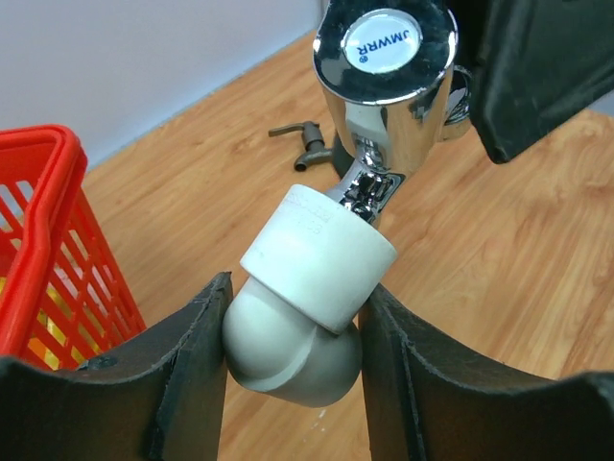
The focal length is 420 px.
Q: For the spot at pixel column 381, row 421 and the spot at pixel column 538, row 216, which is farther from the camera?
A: The spot at pixel column 538, row 216
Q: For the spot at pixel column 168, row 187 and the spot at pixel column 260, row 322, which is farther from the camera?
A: The spot at pixel column 168, row 187
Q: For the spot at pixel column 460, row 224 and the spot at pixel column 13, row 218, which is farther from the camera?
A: The spot at pixel column 460, row 224
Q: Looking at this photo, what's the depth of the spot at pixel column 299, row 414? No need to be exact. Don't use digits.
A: Thirty-seven centimetres
